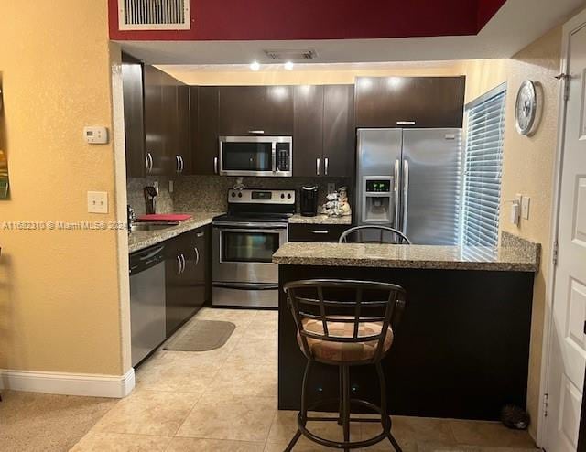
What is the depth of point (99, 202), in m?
2.676
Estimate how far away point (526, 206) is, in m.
2.473
